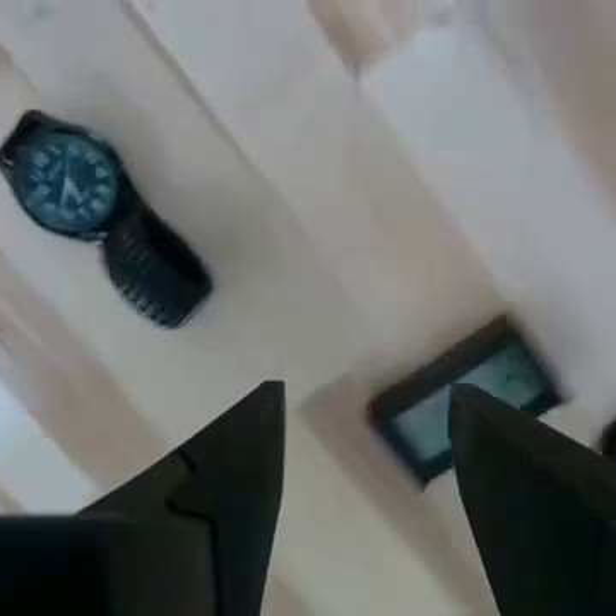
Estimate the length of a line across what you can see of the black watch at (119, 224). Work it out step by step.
Real size ≈ 8.0 cm
Endpoints: (14, 132), (205, 299)
Size in pixels = √((205 − 14)² + (299 − 132)²) = 254 px
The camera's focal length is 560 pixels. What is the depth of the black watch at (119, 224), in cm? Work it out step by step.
Distance = focal length × real size ÷ size in pixels = 560 × 8.0 ÷ 254 = 17.6 cm
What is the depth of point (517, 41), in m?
0.170
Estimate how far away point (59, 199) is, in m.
0.179
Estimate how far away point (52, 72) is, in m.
0.186
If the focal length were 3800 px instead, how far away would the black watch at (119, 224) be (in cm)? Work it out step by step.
Distance = focal length × real size ÷ size in pixels = 3800 × 8.0 ÷ 254 = 119.7 cm
